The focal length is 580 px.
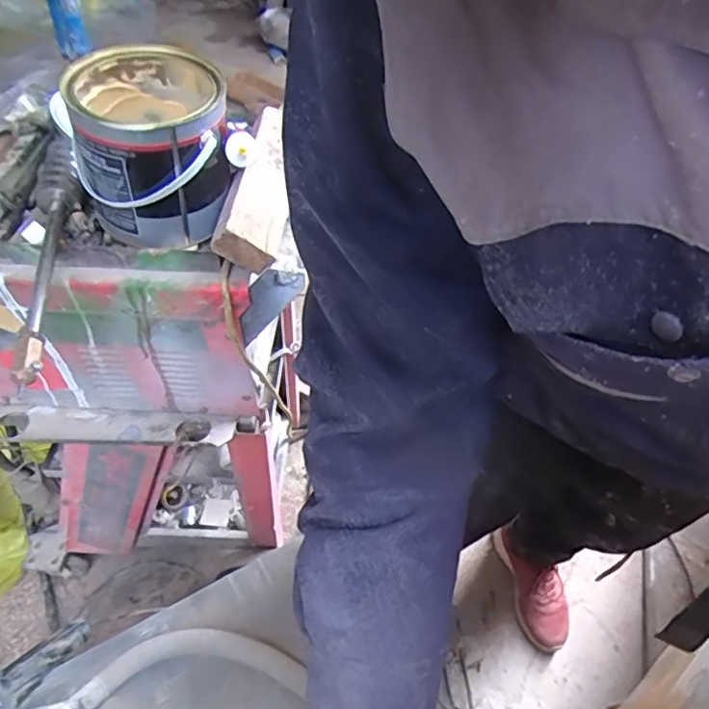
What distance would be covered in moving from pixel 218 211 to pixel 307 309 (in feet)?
1.134

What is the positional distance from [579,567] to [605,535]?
506 millimetres

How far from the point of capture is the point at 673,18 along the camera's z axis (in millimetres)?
164

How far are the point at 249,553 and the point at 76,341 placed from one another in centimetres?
59.3

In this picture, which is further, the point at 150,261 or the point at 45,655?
the point at 45,655

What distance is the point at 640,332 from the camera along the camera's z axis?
0.842 feet

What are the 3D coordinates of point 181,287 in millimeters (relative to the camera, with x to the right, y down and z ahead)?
(-195, -76, 652)

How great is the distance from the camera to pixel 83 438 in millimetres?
833

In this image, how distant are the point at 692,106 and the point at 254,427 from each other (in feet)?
2.471

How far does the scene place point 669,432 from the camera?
32.9cm

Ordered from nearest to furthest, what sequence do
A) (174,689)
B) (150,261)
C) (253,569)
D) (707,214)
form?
1. (707,214)
2. (150,261)
3. (174,689)
4. (253,569)

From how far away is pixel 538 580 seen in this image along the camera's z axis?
47.92 inches

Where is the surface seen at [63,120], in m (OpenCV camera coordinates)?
(-0.375, -0.301, 0.744)

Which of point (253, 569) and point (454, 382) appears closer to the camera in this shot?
point (454, 382)

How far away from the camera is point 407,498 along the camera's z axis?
0.379m

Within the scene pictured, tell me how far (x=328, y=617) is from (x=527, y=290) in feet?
0.826

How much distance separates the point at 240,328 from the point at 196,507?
709 mm

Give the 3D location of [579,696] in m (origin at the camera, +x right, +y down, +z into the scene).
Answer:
(0.463, 0.705, 1.189)

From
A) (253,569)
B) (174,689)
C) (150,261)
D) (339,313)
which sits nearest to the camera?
(339,313)

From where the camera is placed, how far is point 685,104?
172 millimetres

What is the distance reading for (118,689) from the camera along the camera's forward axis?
802 millimetres

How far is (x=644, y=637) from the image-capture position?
1245 millimetres

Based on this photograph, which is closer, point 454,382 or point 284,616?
point 454,382
